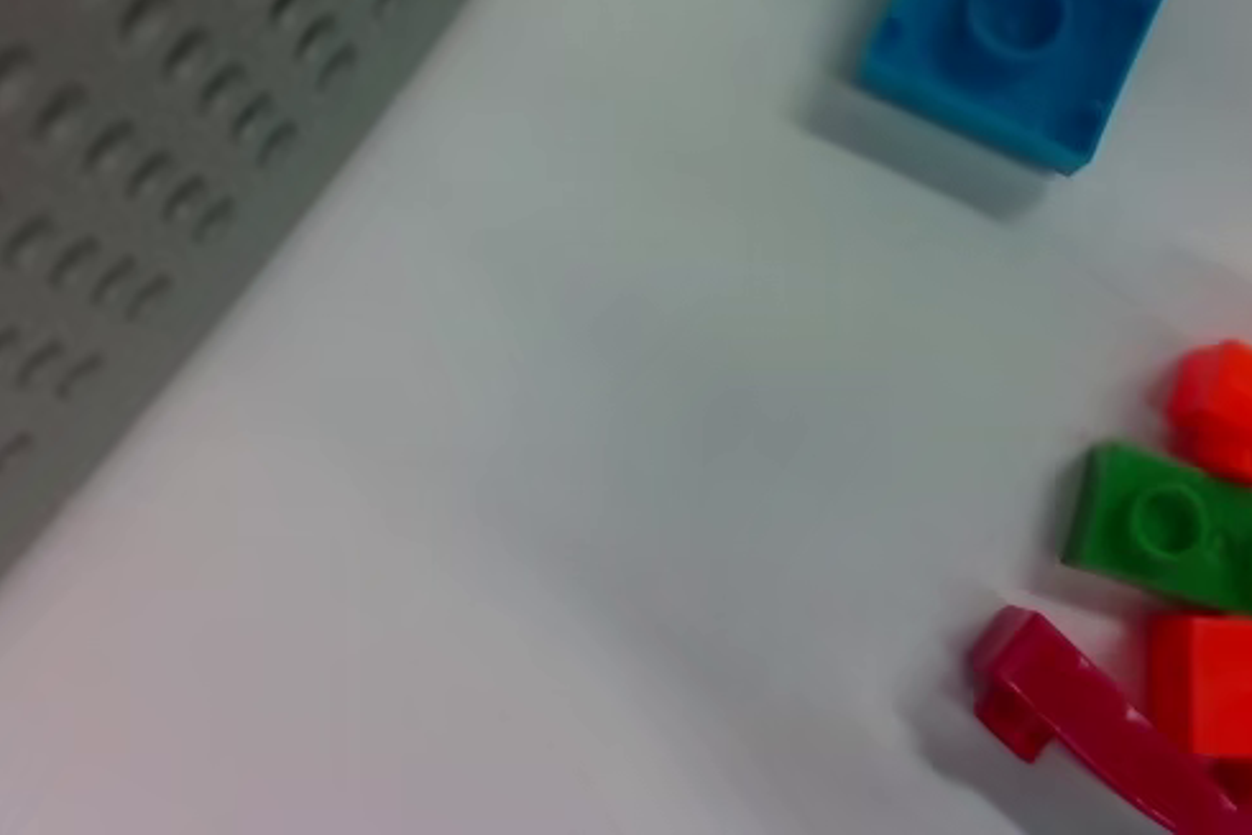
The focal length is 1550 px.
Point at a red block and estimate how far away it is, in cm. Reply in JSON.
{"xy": [1248, 412], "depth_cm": 18.8}
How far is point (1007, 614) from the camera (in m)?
0.19
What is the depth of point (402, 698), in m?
0.19
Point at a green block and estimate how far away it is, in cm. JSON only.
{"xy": [1197, 540], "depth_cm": 18.7}
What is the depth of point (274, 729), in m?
0.19
